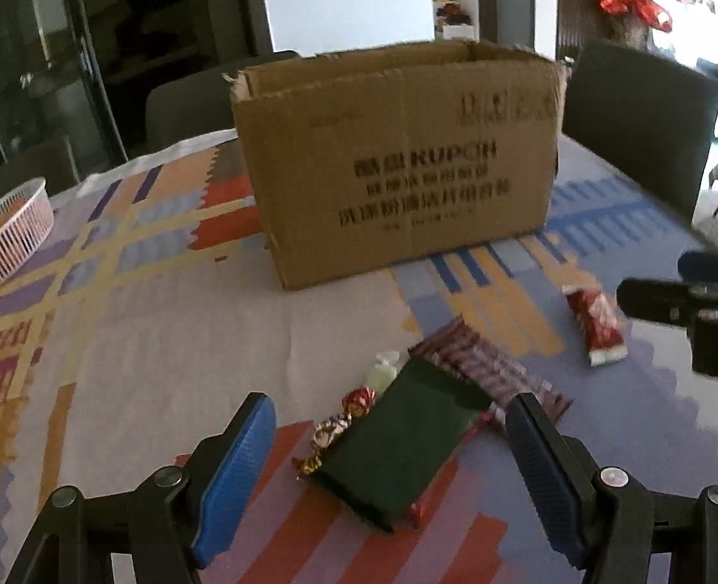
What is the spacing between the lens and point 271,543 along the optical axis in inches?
6.66

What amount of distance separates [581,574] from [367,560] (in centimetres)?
10.5

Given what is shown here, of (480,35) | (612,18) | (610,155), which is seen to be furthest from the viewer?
(480,35)

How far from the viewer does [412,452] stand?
0.567 ft

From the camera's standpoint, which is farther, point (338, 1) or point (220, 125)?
point (338, 1)

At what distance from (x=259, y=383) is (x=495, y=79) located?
0.814 feet

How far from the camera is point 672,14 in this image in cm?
165.6

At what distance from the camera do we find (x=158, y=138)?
2.379ft

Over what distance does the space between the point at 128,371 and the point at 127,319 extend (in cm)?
6.3

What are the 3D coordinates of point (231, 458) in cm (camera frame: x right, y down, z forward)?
(-3.1, 3.9, 8.6)

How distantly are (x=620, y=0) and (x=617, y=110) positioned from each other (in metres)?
2.044

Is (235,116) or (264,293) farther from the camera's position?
(264,293)

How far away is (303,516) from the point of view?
179mm

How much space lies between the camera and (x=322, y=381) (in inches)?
9.47

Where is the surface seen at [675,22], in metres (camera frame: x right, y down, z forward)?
(2.367, -2.115, 1.743)

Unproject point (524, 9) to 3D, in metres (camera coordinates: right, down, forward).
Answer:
(1.304, -2.344, 2.434)

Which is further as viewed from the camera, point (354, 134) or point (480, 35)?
point (480, 35)

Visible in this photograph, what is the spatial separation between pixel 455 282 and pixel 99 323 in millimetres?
318

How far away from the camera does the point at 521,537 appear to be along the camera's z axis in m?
0.152

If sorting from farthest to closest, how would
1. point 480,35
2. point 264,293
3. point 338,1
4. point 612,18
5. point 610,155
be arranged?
1. point 480,35
2. point 612,18
3. point 338,1
4. point 610,155
5. point 264,293

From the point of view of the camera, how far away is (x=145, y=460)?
0.209 m

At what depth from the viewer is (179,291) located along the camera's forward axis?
0.327 metres

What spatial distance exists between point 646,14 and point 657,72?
6.423 feet
